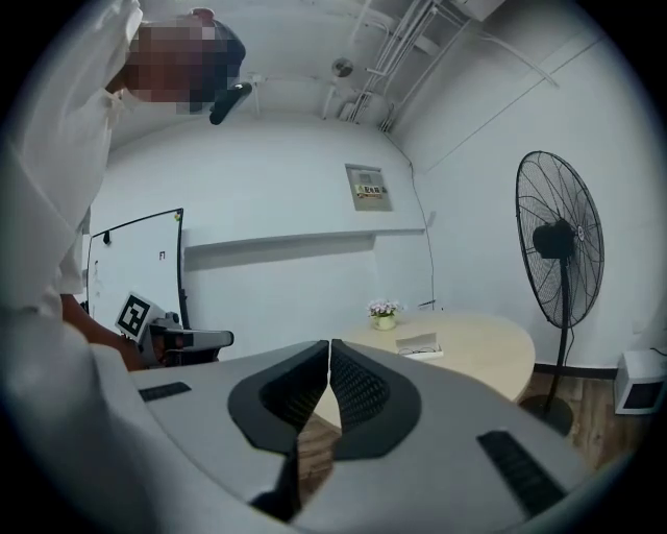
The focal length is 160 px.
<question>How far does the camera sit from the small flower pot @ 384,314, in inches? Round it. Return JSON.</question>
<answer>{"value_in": 33}</answer>
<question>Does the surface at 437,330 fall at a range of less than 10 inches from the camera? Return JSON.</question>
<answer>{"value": false}</answer>
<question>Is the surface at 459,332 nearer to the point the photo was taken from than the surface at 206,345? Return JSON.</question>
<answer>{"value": false}</answer>
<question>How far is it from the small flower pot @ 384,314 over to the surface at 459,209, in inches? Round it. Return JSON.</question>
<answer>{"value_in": 52}</answer>
